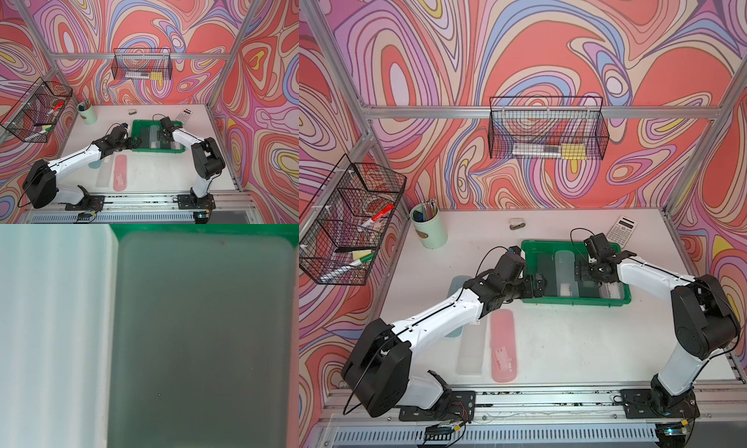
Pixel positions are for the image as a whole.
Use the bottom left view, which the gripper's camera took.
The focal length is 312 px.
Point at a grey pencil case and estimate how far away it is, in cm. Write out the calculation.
Pixel: (201, 378)
Opposite edges: (108, 437), (285, 445)
Apparent size = sqrt((285 - 108)^2 + (445 - 437)^2) = 177 px
Real size ≈ 6.8 cm
Distance = focal length * real size / apparent size = 312 * 6.8 / 177 = 12.0 cm
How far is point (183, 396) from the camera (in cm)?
11.9
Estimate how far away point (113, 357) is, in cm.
12.3
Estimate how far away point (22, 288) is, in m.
0.127
